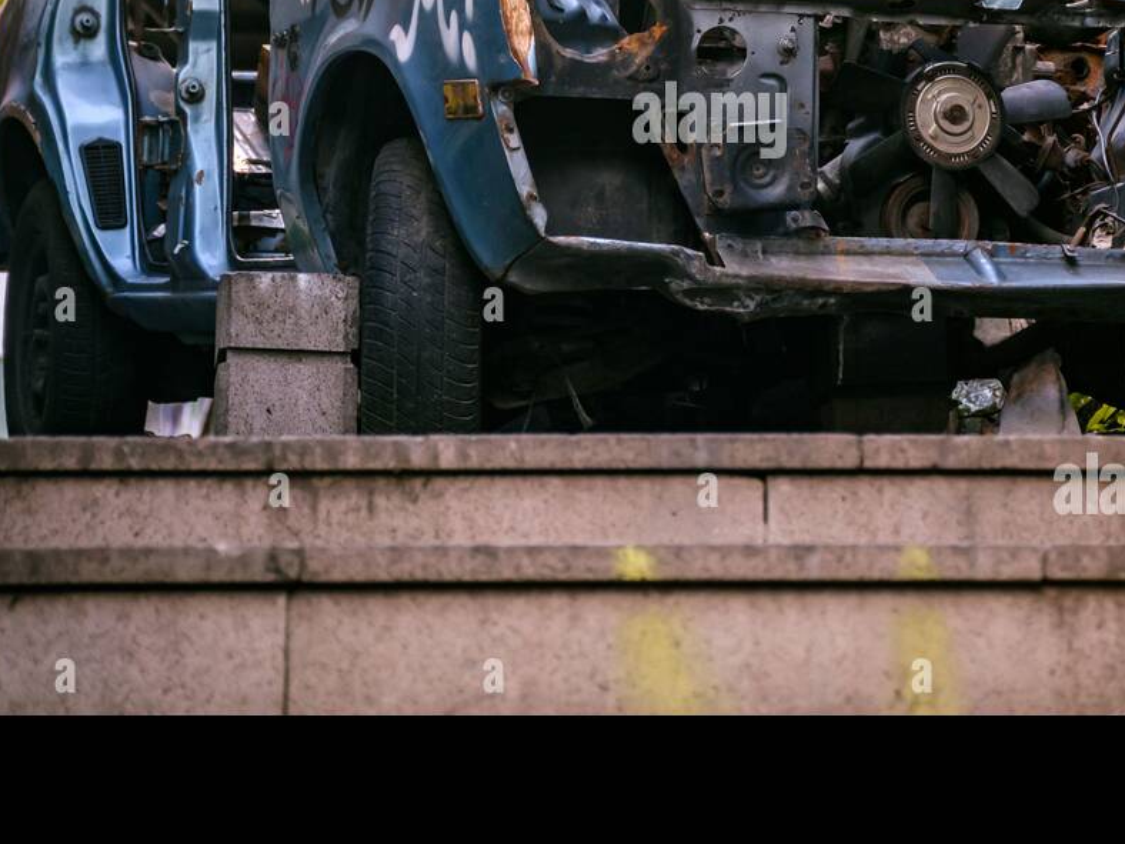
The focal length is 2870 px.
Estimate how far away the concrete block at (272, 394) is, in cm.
593.0
